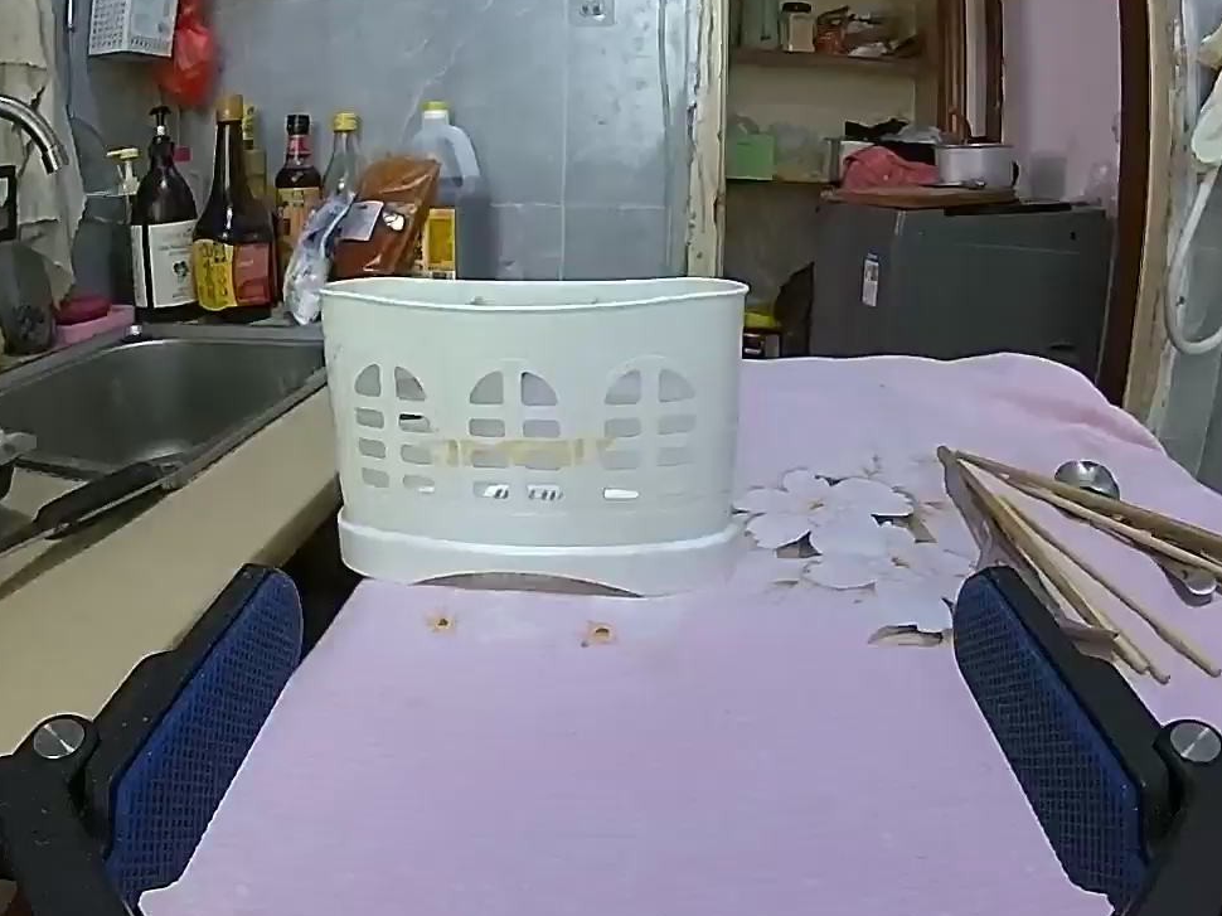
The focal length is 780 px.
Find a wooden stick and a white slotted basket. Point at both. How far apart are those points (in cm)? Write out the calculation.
Wooden stick: pixel (1193, 537), depth ~ 30.5 cm
White slotted basket: pixel (514, 430), depth ~ 30.8 cm
Offset across the image ~ 33.8 cm
Depth offset = 30.8 - 30.5 = 0.3 cm
Distance = sqrt(offset across the image**2 + depth offset**2) = sqrt(33.8**2 + 0.3**2) = 33.8 cm
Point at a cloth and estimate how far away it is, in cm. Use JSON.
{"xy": [711, 867], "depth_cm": 17.6}
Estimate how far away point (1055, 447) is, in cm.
47.5
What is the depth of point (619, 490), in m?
0.315
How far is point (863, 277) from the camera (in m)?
1.466
